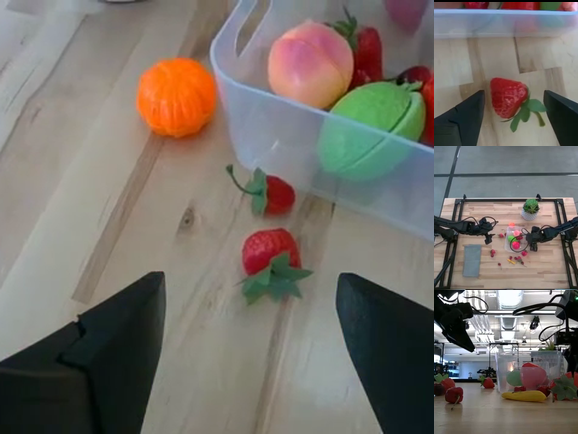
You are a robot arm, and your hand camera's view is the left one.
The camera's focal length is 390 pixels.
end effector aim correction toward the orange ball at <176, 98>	36 mm to the left, then 45 mm up
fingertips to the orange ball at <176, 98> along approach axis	157 mm
